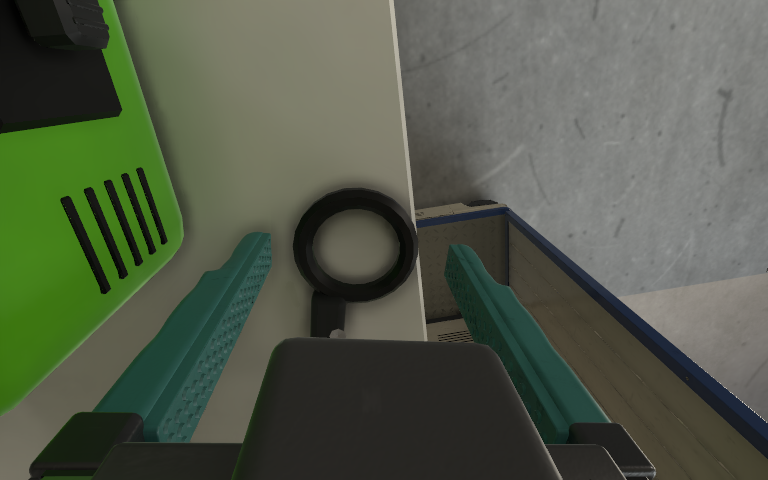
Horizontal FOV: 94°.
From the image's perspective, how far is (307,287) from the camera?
0.626 feet

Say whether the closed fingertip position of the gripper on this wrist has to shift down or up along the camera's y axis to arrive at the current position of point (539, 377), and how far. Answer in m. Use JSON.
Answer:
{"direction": "down", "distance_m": 0.028}

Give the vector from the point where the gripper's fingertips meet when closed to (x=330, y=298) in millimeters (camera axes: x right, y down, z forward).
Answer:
(-16, 23, 14)

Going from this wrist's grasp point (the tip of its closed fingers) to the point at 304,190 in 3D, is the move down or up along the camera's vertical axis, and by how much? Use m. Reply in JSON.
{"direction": "up", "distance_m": 0.030}

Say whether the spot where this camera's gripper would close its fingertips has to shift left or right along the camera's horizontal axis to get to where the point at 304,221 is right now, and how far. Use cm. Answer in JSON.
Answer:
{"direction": "left", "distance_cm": 2.6}

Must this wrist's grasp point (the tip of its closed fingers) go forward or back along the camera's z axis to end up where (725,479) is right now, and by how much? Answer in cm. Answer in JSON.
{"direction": "forward", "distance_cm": 26.9}

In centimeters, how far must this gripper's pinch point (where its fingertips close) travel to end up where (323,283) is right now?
2.7

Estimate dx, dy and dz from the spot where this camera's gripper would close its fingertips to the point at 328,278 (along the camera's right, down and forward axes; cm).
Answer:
(-1.7, 1.3, 1.4)

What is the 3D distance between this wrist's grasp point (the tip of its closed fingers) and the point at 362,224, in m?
0.018

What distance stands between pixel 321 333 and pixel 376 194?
0.259 feet

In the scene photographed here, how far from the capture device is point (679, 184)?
4.005 ft

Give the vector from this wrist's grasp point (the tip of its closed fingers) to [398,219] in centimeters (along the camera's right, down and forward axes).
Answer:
(1.7, -1.6, 0.0)

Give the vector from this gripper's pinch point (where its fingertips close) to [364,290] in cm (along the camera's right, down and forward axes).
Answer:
(0.1, 1.9, 1.6)

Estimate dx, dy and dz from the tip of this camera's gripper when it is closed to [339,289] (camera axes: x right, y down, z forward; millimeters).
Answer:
(-12, 18, 15)

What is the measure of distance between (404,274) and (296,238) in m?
0.056

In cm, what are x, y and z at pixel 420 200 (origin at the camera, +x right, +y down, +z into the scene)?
(11.9, -12.9, 118.2)

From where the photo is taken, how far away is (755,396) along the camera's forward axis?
5.489 feet

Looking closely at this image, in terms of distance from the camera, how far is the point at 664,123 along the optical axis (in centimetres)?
113.4

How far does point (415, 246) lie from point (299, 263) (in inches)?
2.23

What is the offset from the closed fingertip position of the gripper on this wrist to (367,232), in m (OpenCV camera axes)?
(0.002, -0.011, 0.012)
